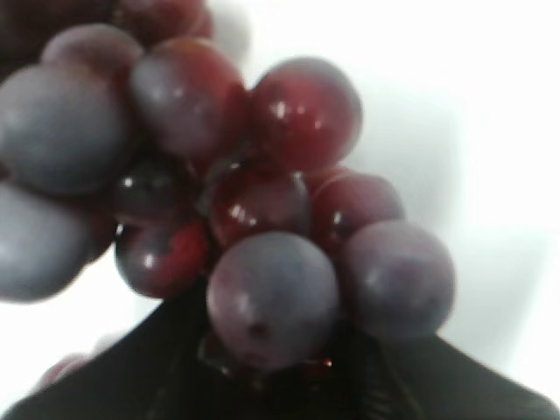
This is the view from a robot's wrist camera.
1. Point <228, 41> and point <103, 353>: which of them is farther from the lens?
point <228, 41>
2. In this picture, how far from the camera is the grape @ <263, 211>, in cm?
8.9
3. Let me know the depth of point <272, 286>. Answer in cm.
7.1
